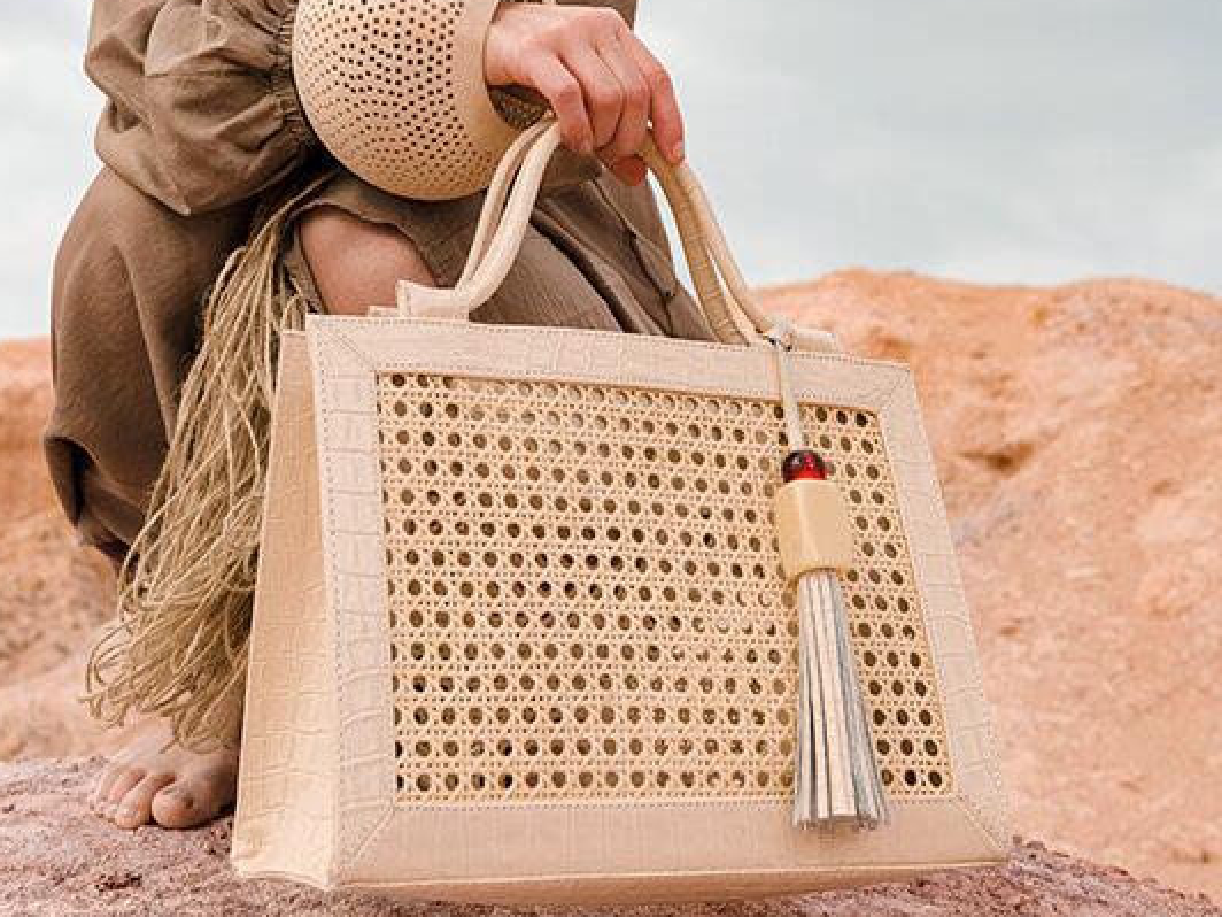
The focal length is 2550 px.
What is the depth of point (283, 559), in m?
1.308
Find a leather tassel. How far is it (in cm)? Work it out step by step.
Position in the image: (825, 642)
Edge pixels: (779, 343), (844, 821)
Apparent span = √((844 - 779)² + (821 - 343)²) = 482 px
True span ≈ 24.0 cm
Depth = focal length · true span / apparent span = 2550 · 24.0 / 482 = 127.0 cm
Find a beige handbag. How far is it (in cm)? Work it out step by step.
Position in the image: (605, 605)
Edge pixels: (267, 536), (977, 681)
Apparent span = √((977 - 267)² + (681 - 536)²) = 725 px
True span ≈ 35.9 cm
Depth = focal length · true span / apparent span = 2550 · 35.9 / 725 = 126.3 cm
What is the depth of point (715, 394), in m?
1.315
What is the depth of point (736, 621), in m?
1.282
